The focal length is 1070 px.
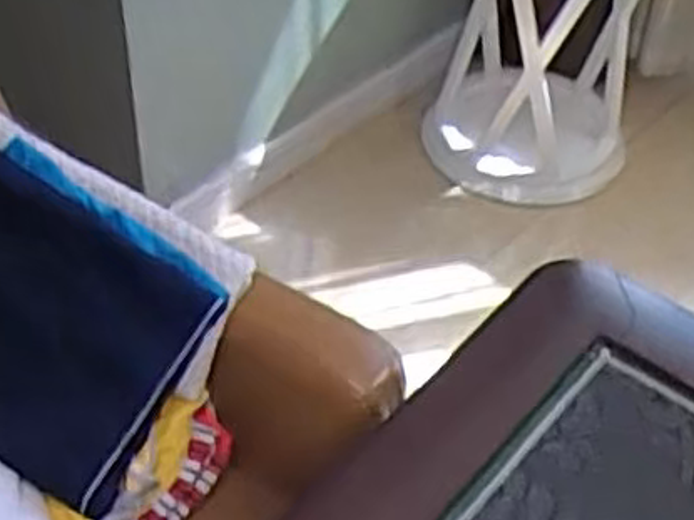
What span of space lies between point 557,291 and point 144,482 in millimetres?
398

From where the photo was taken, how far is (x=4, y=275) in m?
0.939

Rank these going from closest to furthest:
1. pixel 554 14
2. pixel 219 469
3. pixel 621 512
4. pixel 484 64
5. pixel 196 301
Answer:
1. pixel 621 512
2. pixel 196 301
3. pixel 219 469
4. pixel 554 14
5. pixel 484 64

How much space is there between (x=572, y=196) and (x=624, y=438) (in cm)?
132.7

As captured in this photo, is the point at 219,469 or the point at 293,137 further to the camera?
the point at 293,137

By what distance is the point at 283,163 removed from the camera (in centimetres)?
195.3

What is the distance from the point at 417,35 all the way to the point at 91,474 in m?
1.391

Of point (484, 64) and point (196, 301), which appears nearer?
point (196, 301)

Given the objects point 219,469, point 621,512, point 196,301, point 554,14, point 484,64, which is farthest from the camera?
point 484,64

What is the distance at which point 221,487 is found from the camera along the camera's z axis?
1.051 metres

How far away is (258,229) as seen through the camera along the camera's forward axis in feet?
6.233

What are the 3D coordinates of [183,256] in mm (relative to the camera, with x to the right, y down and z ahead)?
(-146, -3, 949)

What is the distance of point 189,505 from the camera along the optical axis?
100.3cm

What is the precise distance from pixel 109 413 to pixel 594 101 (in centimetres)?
160.1

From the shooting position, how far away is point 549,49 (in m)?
1.938

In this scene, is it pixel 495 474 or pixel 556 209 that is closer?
pixel 495 474

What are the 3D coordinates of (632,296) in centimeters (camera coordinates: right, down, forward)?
(22.9, 3.0, 87.0)

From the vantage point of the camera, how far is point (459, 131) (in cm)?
214.9

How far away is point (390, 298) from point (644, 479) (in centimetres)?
111.3

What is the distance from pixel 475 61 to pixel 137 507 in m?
1.499

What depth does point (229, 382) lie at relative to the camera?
3.312 feet

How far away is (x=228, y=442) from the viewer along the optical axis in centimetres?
103.4

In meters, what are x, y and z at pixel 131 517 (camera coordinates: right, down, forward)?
(-0.195, 0.233, 0.962)
